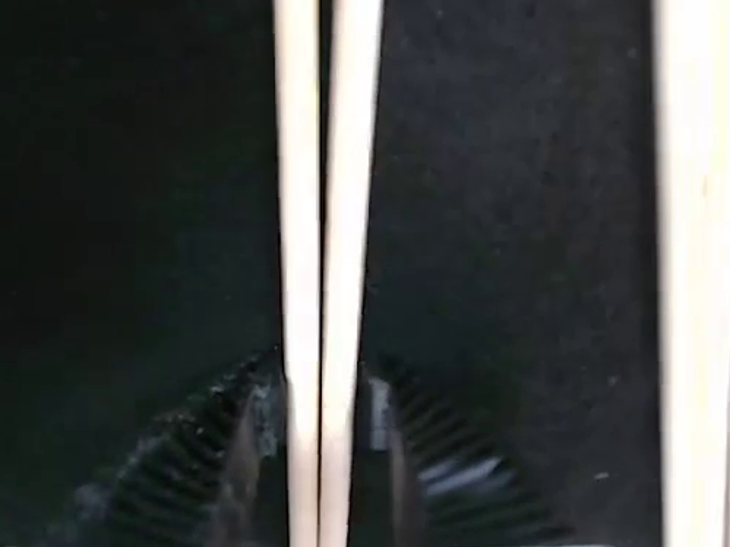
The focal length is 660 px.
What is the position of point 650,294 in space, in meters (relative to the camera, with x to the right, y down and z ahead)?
(0.047, 0.004, 0.113)

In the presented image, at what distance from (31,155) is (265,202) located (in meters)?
0.036

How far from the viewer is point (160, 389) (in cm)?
11.7

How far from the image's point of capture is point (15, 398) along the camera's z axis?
0.117 metres

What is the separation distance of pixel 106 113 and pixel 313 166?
31mm

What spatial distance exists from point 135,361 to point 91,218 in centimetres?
2.7

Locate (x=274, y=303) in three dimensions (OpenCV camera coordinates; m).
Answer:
(-0.015, 0.005, 0.111)

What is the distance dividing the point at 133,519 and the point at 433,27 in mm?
78

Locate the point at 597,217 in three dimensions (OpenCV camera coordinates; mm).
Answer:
(36, -9, 106)

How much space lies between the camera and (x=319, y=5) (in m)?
0.093

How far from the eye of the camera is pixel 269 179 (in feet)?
0.334

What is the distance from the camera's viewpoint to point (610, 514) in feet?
0.440

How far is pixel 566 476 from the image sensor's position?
0.129 metres

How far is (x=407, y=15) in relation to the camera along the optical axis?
0.303 ft

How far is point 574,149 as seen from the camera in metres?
0.102

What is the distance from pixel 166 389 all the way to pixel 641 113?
9.0 cm

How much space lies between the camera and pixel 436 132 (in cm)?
9.9

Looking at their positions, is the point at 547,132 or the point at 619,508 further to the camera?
the point at 619,508

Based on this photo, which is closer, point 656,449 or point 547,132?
point 547,132

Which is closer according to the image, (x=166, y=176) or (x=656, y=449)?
(x=166, y=176)

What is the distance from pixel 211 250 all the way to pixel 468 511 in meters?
0.055
